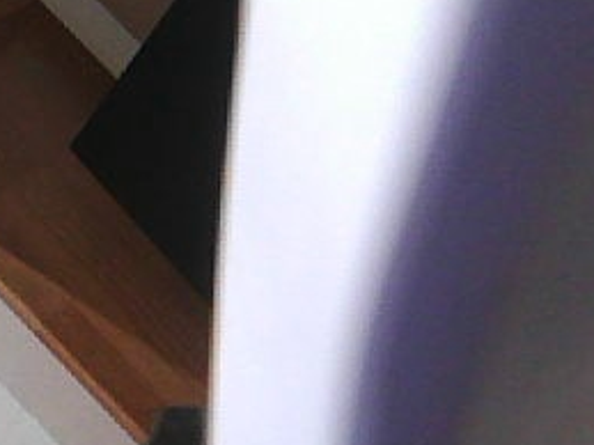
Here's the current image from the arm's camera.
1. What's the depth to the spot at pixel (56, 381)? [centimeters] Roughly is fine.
86 cm
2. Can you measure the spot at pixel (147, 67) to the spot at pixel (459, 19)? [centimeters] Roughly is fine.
68 cm
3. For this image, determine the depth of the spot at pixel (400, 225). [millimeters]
97 mm
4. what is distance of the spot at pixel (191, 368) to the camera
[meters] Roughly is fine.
0.84 m
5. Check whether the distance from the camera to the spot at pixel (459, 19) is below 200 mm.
yes
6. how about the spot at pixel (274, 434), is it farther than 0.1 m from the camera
no
